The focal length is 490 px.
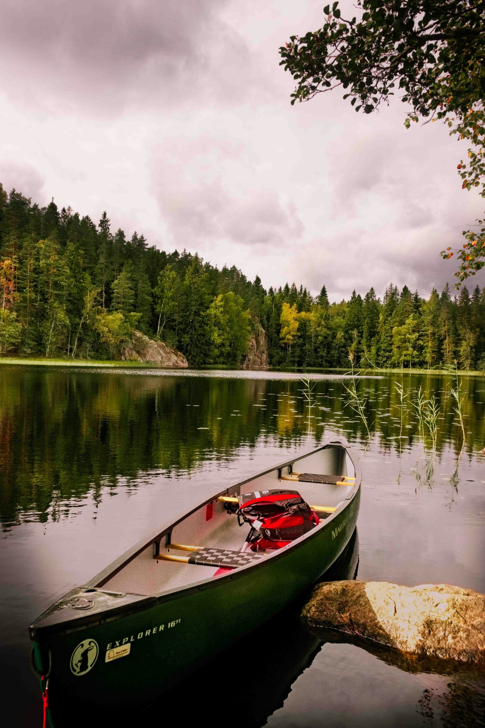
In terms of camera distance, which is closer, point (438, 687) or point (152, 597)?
point (152, 597)

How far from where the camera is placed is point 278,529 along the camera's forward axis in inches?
275

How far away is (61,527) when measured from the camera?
29.4 ft

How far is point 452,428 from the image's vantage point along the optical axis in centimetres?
2394

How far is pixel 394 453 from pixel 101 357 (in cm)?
6645

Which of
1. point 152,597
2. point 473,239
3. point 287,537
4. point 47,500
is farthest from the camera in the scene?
point 47,500

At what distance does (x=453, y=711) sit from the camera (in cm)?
477

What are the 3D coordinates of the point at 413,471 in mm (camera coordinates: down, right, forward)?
(3254, 5161, 14742)

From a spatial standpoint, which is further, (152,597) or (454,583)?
(454,583)

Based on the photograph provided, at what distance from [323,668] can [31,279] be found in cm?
7759

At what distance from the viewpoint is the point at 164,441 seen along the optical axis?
17.9m

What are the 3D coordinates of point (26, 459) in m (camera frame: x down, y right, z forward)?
(2.73, -6.18, 13.95)

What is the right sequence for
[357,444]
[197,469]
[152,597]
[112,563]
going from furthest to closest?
1. [357,444]
2. [197,469]
3. [112,563]
4. [152,597]

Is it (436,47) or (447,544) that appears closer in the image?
(436,47)

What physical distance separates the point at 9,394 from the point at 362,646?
89.1 feet

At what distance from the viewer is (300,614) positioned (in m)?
6.40

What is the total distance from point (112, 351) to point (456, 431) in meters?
64.0

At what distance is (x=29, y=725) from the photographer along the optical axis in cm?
425

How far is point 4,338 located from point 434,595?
226 ft

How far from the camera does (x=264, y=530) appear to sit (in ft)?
22.7

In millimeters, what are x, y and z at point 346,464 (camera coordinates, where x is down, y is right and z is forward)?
(2380, 2458, 11570)

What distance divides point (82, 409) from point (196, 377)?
32372 mm

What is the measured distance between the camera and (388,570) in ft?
26.1
